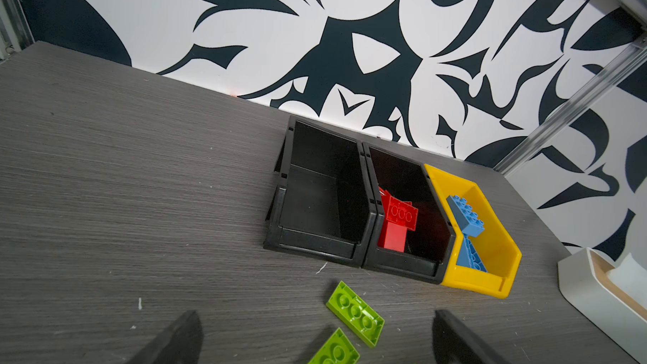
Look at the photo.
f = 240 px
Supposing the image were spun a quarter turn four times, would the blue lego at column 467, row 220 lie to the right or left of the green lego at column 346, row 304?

Right

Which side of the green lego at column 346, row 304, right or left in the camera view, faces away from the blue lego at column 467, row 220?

Left

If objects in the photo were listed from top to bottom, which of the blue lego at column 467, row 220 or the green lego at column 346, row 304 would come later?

The green lego

